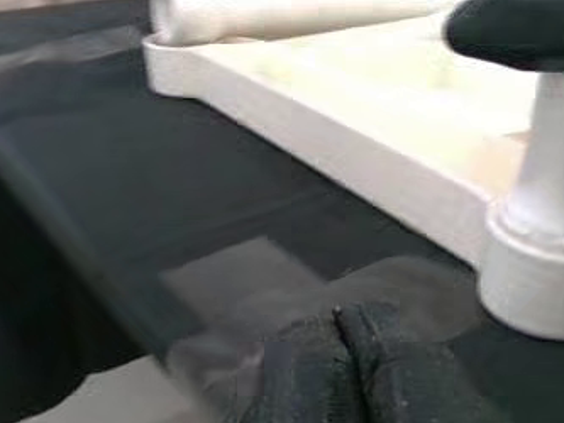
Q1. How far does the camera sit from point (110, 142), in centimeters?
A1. 37.8

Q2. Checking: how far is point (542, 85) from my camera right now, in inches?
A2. 7.9

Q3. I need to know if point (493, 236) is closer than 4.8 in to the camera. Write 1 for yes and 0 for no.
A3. 0

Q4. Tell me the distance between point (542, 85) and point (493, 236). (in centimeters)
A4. 5.1

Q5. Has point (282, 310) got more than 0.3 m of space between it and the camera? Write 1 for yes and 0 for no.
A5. 0

